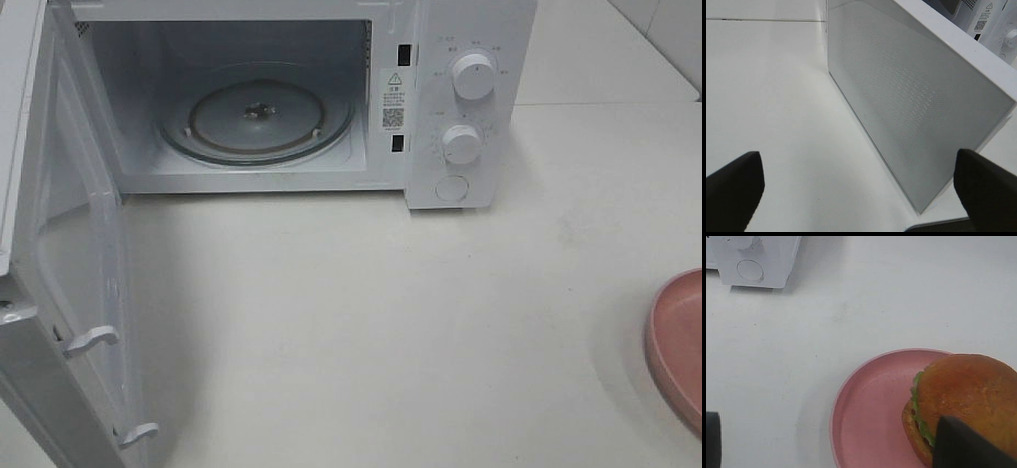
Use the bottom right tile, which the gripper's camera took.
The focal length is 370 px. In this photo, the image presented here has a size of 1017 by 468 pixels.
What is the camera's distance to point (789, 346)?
466 millimetres

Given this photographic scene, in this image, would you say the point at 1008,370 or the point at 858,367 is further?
the point at 858,367

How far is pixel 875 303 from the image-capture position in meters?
0.530

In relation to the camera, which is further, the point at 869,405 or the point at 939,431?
the point at 869,405

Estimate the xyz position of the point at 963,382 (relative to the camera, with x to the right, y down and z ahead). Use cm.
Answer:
(8.3, 2.5, 31.4)

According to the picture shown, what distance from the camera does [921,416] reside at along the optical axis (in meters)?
0.330

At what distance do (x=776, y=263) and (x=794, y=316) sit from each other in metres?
0.075

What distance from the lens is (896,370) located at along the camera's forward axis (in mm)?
430

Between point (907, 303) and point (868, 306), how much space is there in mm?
56

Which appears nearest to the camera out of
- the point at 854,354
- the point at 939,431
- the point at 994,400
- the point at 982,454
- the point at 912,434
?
the point at 982,454

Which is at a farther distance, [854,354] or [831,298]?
[831,298]

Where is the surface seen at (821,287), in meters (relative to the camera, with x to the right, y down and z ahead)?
(-0.059, -0.096, 0.548)

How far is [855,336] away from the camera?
484 mm

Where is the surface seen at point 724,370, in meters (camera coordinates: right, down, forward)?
(-0.164, 0.022, 0.435)

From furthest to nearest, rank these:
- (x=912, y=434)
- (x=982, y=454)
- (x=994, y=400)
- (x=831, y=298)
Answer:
(x=831, y=298)
(x=912, y=434)
(x=994, y=400)
(x=982, y=454)

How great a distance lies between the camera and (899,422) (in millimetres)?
392

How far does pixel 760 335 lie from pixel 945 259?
0.320 m

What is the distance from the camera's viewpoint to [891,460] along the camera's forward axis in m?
0.365

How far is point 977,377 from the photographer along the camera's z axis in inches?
12.34

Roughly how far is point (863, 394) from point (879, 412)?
0.026 metres

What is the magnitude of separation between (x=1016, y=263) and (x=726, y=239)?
0.438m

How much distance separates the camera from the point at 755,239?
462 mm
